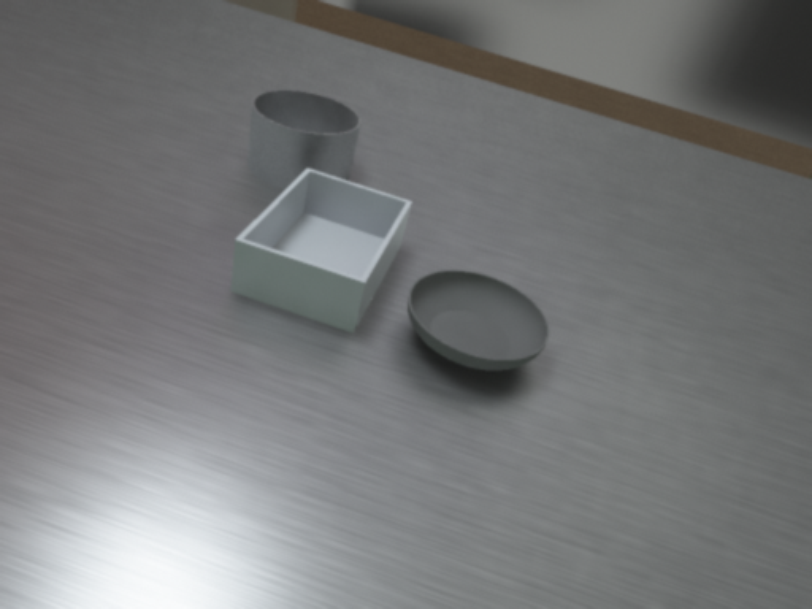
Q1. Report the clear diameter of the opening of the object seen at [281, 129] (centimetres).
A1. 8.2

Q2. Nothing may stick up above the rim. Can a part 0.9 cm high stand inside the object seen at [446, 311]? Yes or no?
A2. yes

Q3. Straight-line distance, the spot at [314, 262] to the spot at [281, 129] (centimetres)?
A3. 11.8

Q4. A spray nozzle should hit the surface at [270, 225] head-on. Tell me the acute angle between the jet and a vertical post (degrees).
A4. 89

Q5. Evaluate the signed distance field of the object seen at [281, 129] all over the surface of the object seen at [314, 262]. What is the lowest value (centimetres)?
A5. 3.2

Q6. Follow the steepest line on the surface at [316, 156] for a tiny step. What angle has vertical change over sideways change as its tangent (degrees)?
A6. 89

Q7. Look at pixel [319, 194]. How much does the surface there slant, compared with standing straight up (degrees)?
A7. 0

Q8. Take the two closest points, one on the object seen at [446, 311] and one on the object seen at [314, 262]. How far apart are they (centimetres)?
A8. 2.3

